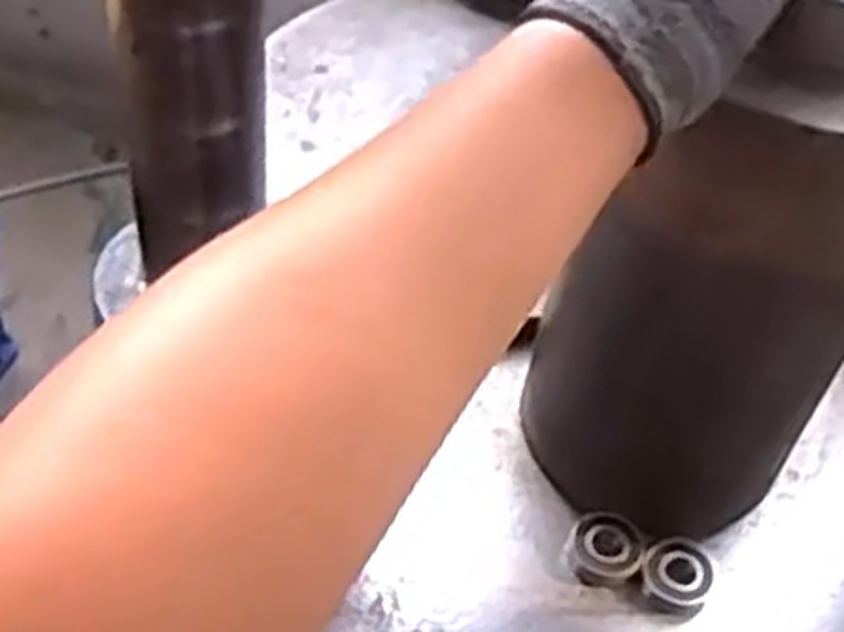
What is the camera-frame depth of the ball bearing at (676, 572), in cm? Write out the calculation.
Opposite edges: (676, 538), (676, 614)
Actual span parallel to the image plane ~ 3.5 cm
Span in pixels = 614 - 538 = 76 px
Focal length ~ 1300 px
Distance from the camera = focal length * actual span / span in pixels = 1300 * 3.5 / 76 = 59.9 cm
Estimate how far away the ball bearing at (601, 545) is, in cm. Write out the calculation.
Opposite edges: (566, 548), (645, 548)
Actual span parallel to the image plane ~ 3.6 cm
Span in pixels = 645 - 566 = 79 px
Distance from the camera = focal length * actual span / span in pixels = 1300 * 3.6 / 79 = 59.2 cm
